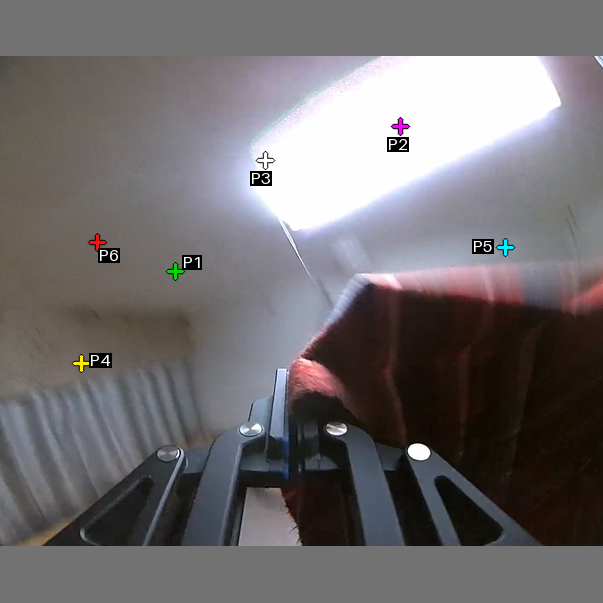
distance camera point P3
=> 34.6 centimetres
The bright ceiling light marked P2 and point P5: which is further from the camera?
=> Point P5
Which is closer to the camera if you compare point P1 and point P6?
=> Point P6
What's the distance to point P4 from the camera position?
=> 64.9 centimetres
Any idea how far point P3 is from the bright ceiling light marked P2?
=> 20.9 centimetres
